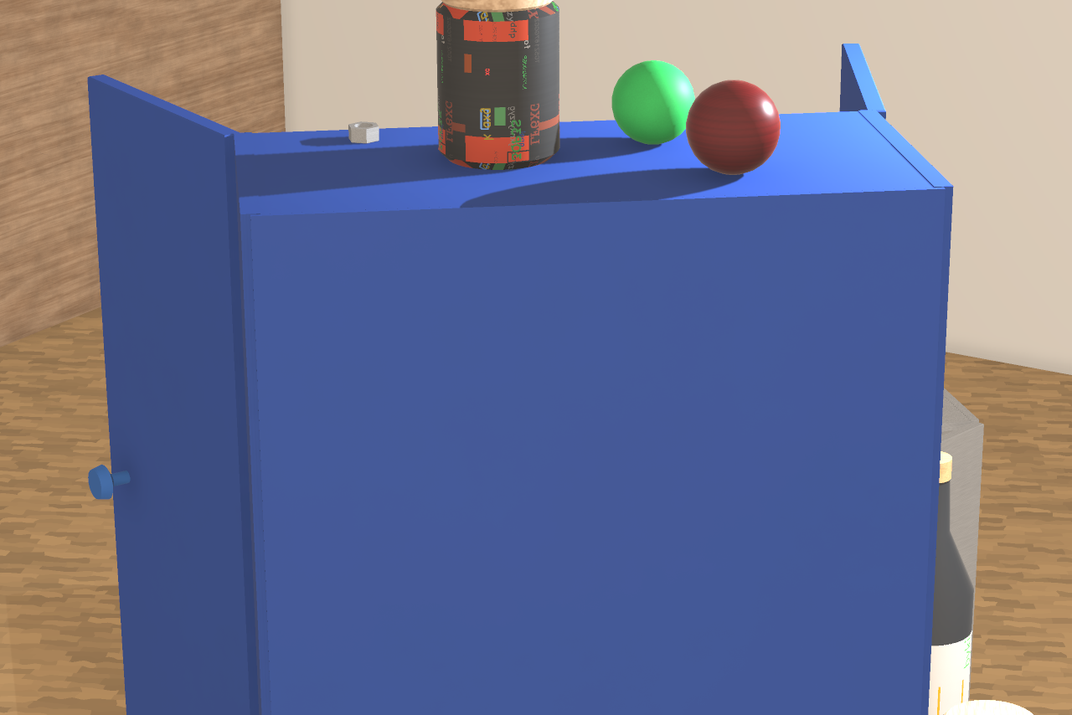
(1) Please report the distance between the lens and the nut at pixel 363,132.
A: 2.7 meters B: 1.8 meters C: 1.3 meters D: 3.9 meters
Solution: B
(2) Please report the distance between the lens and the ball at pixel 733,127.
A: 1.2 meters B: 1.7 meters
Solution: B
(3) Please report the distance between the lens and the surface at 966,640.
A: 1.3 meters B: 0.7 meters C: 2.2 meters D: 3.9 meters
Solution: C
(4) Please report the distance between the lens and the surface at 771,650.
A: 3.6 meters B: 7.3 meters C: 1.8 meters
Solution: C
